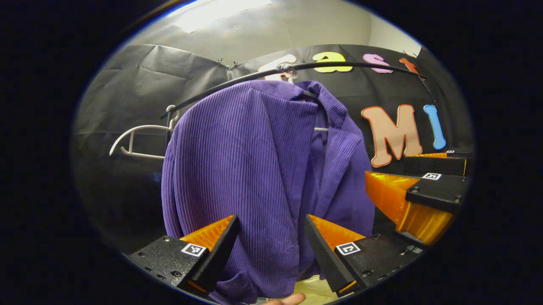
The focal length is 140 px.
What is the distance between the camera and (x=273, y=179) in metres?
0.153

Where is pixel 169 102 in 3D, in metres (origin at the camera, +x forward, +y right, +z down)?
(0.435, -0.452, -0.266)

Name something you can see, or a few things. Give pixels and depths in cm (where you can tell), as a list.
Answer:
- empty white hanger (135, 142)
- purple corduroy shirt (263, 169): 15.3 cm

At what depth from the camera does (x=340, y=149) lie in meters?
0.177

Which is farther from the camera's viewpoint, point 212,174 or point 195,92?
point 195,92

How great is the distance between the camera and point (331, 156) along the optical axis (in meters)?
0.191

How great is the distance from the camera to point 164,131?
404mm

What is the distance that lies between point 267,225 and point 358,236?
0.103 metres

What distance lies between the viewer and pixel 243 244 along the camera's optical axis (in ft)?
0.420

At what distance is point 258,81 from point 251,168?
15.4 centimetres

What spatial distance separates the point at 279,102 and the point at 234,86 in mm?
72

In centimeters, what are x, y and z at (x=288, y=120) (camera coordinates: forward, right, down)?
(17.8, 2.3, -5.3)

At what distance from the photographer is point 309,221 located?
124mm

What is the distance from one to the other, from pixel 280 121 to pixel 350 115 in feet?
1.560

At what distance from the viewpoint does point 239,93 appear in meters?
0.166

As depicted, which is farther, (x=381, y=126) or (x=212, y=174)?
(x=381, y=126)

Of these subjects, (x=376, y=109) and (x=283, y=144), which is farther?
(x=376, y=109)

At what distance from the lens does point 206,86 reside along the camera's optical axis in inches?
24.56
